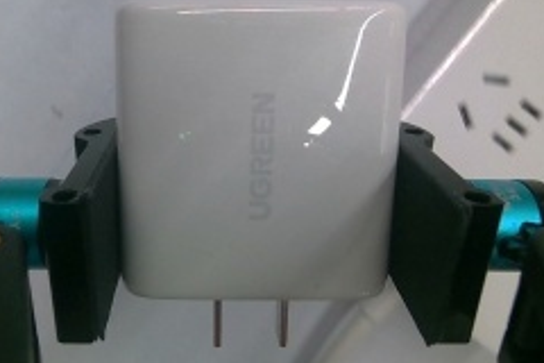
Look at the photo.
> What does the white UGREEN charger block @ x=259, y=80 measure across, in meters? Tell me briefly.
The width across the white UGREEN charger block @ x=259, y=80 works out to 0.051 m.
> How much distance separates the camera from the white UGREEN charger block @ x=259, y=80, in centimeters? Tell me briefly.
The camera is separated from the white UGREEN charger block @ x=259, y=80 by 8.7 cm.
